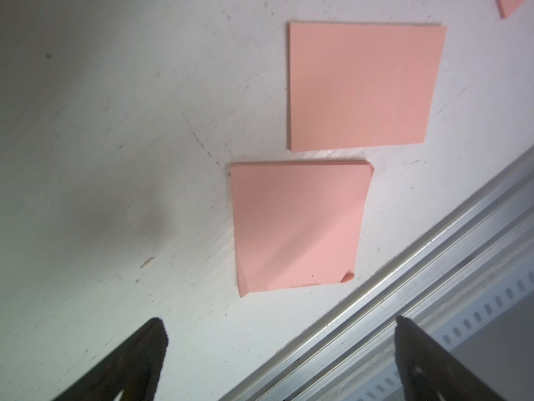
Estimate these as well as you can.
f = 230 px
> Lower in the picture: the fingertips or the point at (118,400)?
The point at (118,400)
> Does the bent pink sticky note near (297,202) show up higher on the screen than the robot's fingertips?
Yes
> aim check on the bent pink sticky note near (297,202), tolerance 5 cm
Yes
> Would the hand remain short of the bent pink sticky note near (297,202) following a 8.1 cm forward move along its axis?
No
